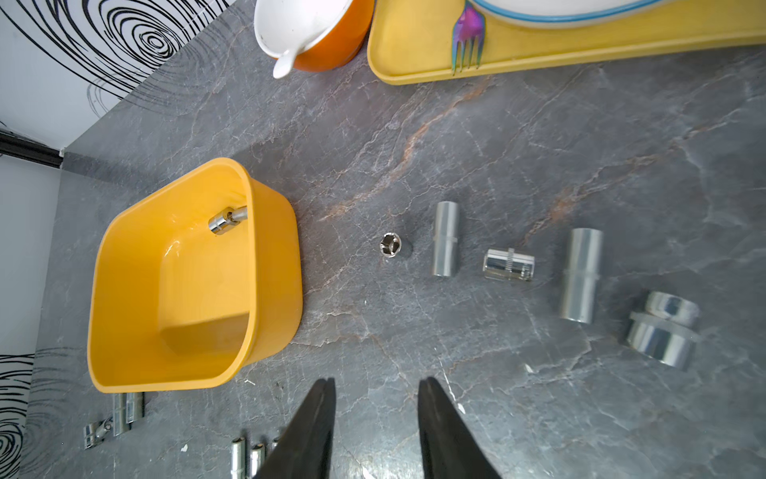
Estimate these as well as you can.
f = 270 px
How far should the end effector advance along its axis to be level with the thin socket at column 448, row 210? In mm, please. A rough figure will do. Looking down the gripper's axis, the fingertips are behind the thin socket at column 448, row 210 by 108 mm.
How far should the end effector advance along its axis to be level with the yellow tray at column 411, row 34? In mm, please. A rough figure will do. Looking down the gripper's axis, the fingertips are behind the yellow tray at column 411, row 34 by 215 mm.
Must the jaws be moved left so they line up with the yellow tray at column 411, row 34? nope
